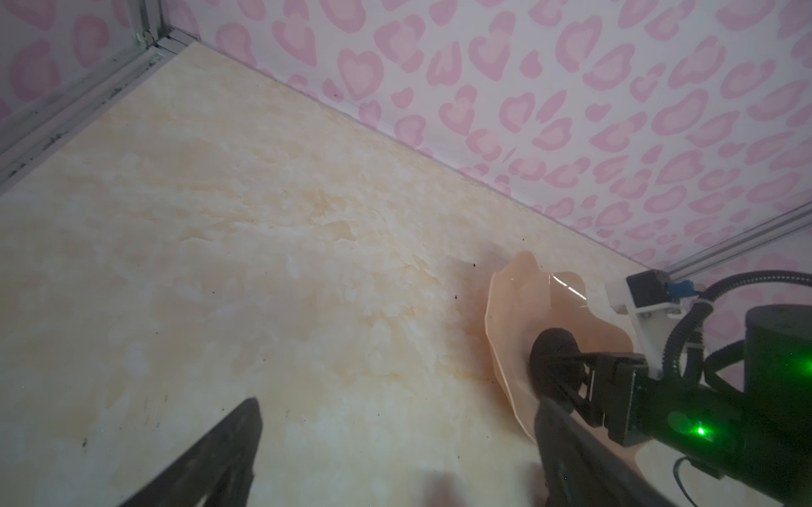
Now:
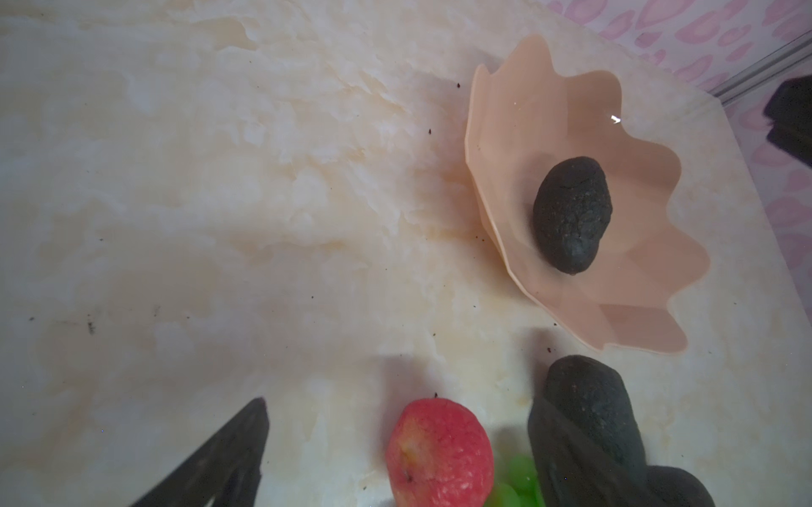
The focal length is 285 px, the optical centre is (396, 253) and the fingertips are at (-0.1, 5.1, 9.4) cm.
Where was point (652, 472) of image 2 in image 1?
out of view
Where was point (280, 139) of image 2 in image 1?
[365, 299]
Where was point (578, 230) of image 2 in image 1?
[561, 383]
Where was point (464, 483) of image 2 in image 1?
out of view
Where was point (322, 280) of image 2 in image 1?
[385, 403]
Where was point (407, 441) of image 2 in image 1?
out of view
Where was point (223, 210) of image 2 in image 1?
[330, 345]
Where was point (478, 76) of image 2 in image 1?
[494, 276]
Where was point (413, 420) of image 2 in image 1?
out of view
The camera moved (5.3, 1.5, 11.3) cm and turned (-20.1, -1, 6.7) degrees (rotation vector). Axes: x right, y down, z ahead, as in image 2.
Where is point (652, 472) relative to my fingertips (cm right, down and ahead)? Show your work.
Same point in image 1: out of view, so can't triangulate
Depth by eye ≈ 21.6 cm
Right of the camera ≈ 19.5 cm
Down from the camera ≈ 15.6 cm
Offset = (right, down, depth) − fingertips = (19.5, 15.6, 21.6) − (-0.1, 5.1, 9.4) = (19.6, 10.5, 12.2) cm
Between the fingers? no
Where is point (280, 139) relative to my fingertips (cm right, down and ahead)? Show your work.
Same point in image 1: (365, 299)
Lens distortion: small
With the camera's turn undone = (365, 299) rotated by (20.1, 1, -6.7) degrees = (370, 201)
Parallax in x = 370 − 280 = 90 px
Pixels from centre = 370 − 396 = -26 px
Depth = (focal length × move right − pixels from centre × move ahead) ÷ parallax = (285 × 5.3 − (-26) × 11.3) ÷ 90 = (1510.5 − (-293.8)) ÷ 90 = 1804.3 ÷ 90 = 20.0 cm
Right of the camera ≈ -8.1 cm
Down from the camera ≈ -7.5 cm
Offset = (right, down, depth) − fingertips = (-8.1, -7.5, 20.0) − (-0.1, 5.1, 9.4) = (-8.0, -12.6, 10.6) cm
Between the fingers? no
